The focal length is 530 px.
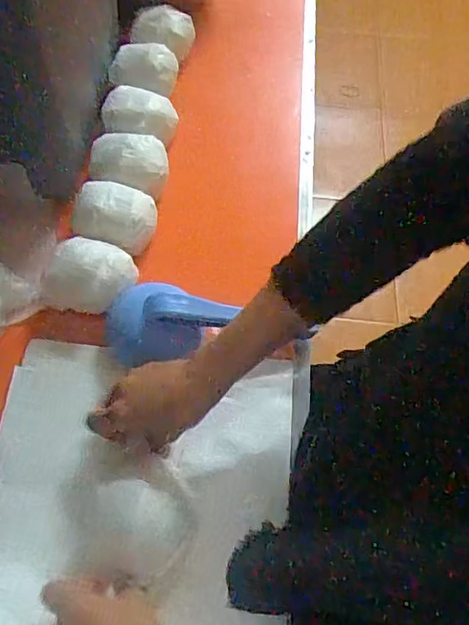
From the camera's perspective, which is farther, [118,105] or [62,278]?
[118,105]

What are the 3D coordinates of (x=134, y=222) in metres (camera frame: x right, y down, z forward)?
(-0.108, -0.097, 0.561)

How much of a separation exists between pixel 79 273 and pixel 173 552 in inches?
10.57

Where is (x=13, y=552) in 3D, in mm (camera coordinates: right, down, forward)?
(-185, 200, 446)

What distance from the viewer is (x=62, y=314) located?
1.775 ft

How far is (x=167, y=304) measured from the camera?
48.5 centimetres

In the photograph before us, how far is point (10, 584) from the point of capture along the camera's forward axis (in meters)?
0.433

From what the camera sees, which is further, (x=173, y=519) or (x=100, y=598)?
(x=173, y=519)

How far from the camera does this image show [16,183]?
54.3cm

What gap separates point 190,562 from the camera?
0.453 m

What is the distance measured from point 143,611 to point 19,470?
6.44 inches

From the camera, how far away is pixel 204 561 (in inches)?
17.90

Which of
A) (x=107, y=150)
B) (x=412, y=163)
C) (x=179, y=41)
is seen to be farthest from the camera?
(x=179, y=41)

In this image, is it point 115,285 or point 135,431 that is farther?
point 115,285

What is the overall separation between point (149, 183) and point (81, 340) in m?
0.195

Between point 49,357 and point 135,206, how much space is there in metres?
0.182

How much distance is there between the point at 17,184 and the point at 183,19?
1.056ft

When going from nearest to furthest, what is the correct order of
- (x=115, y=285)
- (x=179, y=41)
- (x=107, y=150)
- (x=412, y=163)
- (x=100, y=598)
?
(x=412, y=163)
(x=100, y=598)
(x=115, y=285)
(x=107, y=150)
(x=179, y=41)

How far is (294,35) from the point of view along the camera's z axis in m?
0.901

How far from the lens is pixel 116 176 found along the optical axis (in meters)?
0.572

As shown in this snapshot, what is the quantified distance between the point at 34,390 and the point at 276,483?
0.801 ft

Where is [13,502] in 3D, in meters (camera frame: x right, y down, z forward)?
(-0.193, 0.165, 0.462)

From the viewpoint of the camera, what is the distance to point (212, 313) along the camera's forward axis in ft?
1.624
